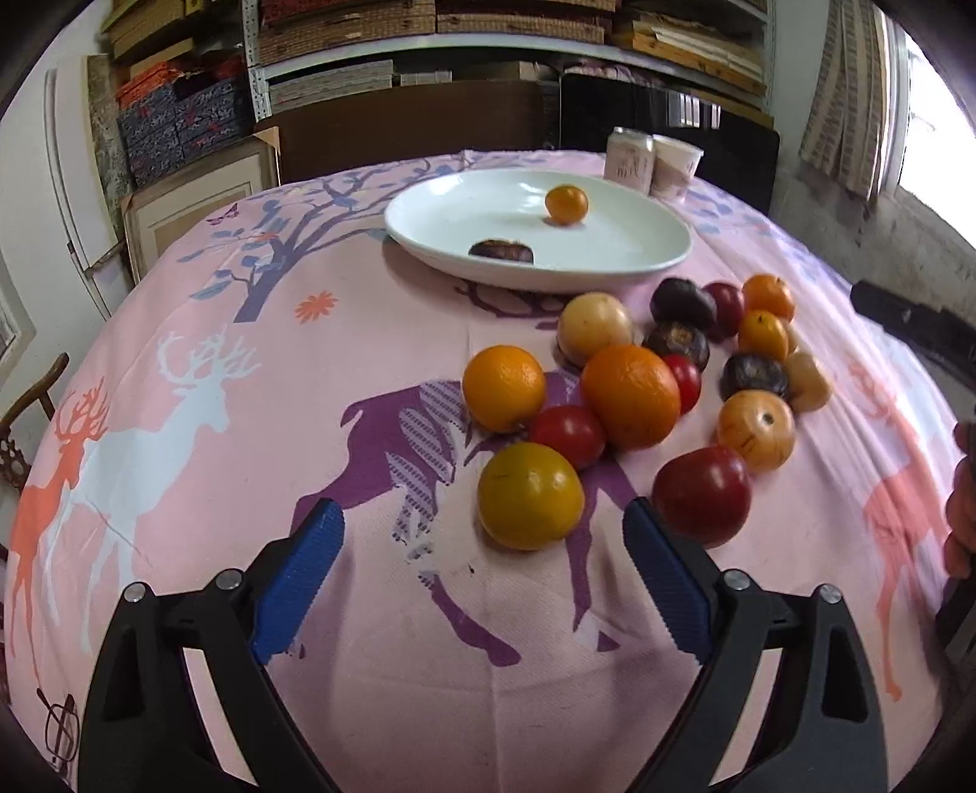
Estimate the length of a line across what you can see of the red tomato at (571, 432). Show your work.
Actual size ≈ 3.0 cm
Endpoints: (540, 413), (602, 451)
Apparent size = √((602 - 540)² + (451 - 413)²) = 73 px
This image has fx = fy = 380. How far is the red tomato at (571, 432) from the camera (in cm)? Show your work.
Depth = focal length · actual size / apparent size = 380 · 3.0 / 73 = 15.6 cm
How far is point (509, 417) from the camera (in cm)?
15.2
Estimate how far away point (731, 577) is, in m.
0.07
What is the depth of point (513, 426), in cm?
15.5
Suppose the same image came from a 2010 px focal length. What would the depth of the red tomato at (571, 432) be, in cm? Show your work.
Depth = focal length · actual size / apparent size = 2010 · 3.0 / 73 = 82.6 cm
